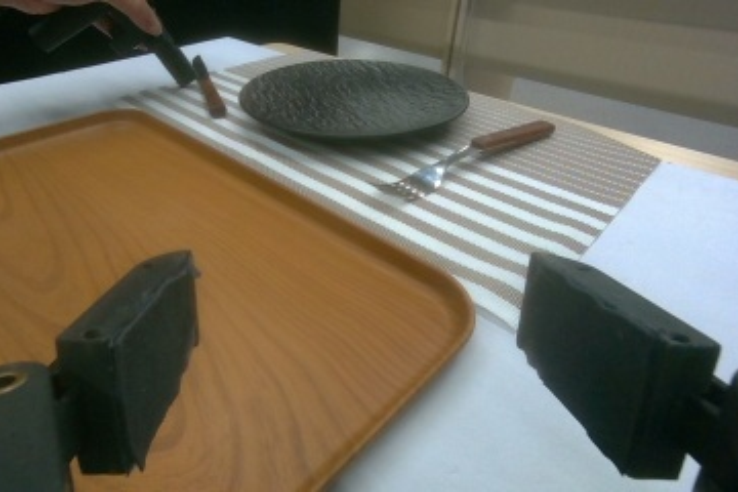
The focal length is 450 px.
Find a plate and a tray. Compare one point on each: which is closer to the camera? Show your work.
Plate: pixel (355, 97), depth ≈ 43.5 cm
Tray: pixel (271, 285), depth ≈ 23.2 cm
Depths: 23.2 < 43.5
Closer: tray
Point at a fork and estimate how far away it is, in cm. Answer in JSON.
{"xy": [509, 138], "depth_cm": 35.6}
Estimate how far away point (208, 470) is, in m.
0.157
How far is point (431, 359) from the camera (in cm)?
19.4
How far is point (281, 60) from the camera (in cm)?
58.6
